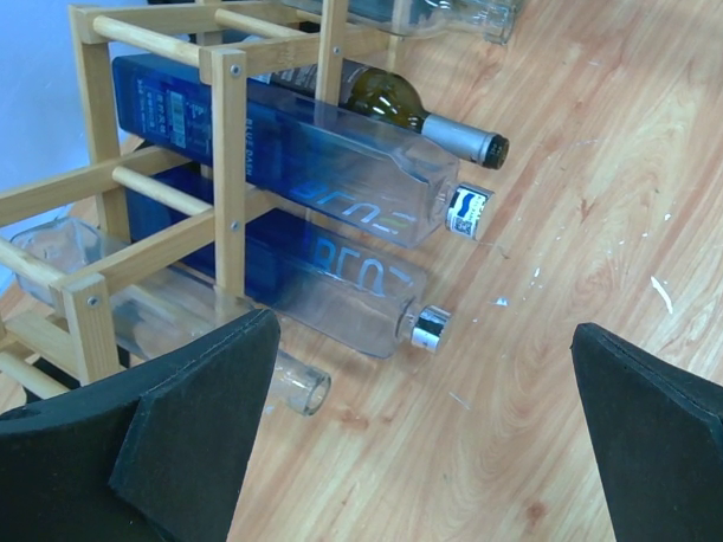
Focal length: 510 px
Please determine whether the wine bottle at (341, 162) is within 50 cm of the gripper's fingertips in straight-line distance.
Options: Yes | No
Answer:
Yes
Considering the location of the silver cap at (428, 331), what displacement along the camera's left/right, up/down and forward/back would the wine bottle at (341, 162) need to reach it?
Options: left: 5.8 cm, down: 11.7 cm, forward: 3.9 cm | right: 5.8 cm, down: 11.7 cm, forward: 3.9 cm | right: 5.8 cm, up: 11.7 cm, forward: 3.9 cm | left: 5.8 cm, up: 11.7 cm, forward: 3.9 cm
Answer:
right: 5.8 cm, down: 11.7 cm, forward: 3.9 cm
